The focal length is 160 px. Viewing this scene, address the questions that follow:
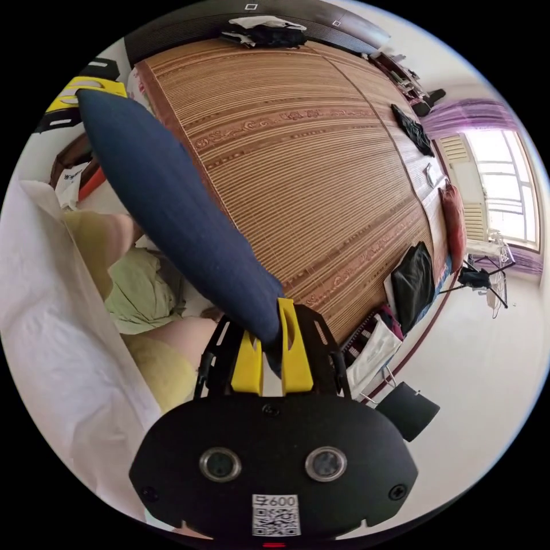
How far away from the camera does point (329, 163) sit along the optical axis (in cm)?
51.1

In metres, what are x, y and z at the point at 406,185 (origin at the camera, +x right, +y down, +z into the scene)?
(0.754, -0.548, 0.644)

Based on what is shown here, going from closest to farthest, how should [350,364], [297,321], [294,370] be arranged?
1. [294,370]
2. [297,321]
3. [350,364]

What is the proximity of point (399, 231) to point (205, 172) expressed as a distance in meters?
0.877

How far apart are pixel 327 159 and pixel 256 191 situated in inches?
12.99

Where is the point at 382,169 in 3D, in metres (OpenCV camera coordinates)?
(0.537, -0.555, 0.582)

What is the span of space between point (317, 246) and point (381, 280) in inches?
14.84

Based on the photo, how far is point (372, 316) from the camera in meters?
0.627

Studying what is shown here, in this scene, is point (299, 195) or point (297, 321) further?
point (299, 195)

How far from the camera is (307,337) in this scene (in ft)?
0.264

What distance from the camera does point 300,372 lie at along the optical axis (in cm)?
6.3

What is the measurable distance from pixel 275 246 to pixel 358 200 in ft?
1.376

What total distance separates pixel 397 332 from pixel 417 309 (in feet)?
0.590

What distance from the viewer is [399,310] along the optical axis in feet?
2.144

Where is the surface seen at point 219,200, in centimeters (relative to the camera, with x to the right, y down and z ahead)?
(-16.7, -24.2, 43.5)

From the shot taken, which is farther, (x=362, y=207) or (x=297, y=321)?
(x=362, y=207)

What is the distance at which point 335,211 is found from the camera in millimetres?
553

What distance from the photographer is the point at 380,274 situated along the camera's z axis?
2.110 feet

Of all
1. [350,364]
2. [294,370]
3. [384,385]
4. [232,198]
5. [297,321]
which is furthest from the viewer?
[384,385]

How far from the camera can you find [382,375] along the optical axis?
1840 mm

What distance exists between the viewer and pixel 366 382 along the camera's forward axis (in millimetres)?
631

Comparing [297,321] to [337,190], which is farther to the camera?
[337,190]

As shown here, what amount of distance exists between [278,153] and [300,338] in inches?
23.24
